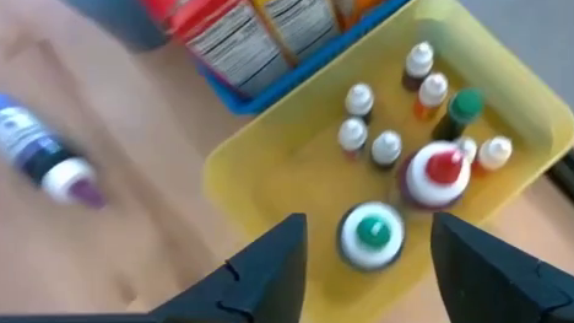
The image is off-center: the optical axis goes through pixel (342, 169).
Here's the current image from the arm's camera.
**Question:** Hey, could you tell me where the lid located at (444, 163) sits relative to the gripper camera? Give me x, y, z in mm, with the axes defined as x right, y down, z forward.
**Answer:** (46, -2, 174)

